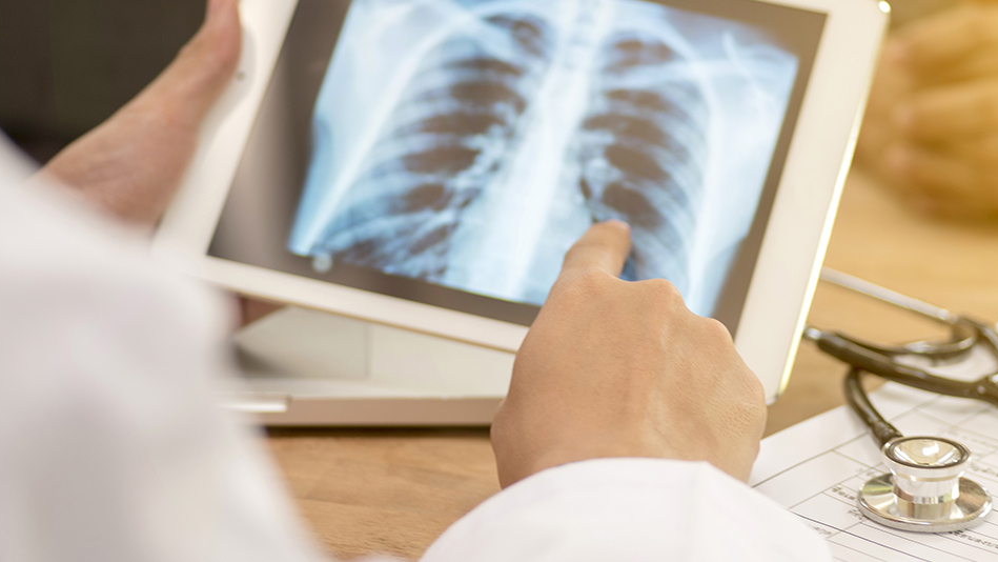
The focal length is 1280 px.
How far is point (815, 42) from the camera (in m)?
0.563
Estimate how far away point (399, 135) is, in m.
0.593
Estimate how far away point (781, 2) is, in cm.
57.1
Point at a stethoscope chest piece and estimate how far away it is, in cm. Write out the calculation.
Position in the image: (924, 487)
Edges: (863, 485), (990, 494)
Span in the image = √((990 - 863)² + (494 - 485)²) = 127 px
True span ≈ 4.5 cm
Depth = focal length × true span / span in the image = 1280 × 4.5 / 127 = 45.4 cm
